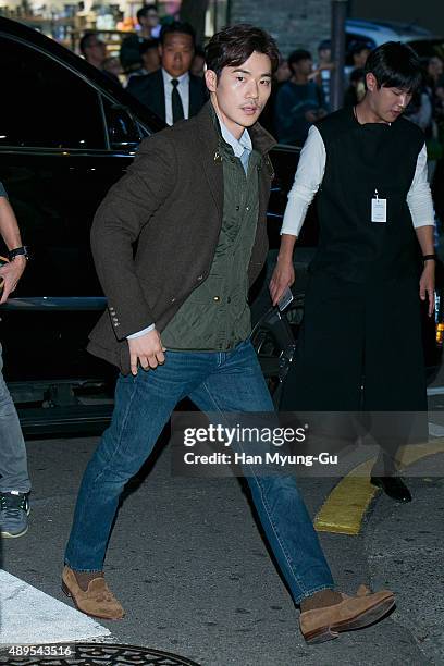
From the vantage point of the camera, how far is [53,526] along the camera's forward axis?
562 centimetres

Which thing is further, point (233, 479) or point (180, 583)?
point (233, 479)

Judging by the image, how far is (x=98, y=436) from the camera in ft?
23.1

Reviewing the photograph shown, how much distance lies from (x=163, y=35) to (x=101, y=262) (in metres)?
5.79

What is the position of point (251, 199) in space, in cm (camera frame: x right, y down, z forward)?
(9, -41, 440)

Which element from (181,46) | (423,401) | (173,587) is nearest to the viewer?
(173,587)

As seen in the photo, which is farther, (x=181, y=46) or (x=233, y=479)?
(x=181, y=46)

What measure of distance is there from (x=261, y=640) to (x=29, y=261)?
2246 millimetres

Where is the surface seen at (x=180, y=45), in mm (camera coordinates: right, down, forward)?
(-278, -1909, 9539)

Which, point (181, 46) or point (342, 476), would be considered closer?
point (342, 476)

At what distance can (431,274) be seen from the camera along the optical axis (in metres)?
5.94

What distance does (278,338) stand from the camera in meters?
6.58

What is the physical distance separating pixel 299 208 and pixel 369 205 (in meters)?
0.28

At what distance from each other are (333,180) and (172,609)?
6.36 ft

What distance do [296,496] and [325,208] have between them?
5.67 ft

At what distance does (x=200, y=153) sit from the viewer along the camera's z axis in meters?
4.25

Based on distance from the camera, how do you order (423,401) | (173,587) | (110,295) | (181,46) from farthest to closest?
(181,46), (423,401), (173,587), (110,295)

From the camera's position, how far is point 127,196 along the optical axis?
13.6ft

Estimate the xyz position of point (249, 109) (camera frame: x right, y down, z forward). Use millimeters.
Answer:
(82, -662, 4258)

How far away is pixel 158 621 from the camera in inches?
182

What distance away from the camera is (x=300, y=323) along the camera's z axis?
640 centimetres

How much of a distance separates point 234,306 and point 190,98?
5256 mm

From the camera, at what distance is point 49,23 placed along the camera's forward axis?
19.0 meters
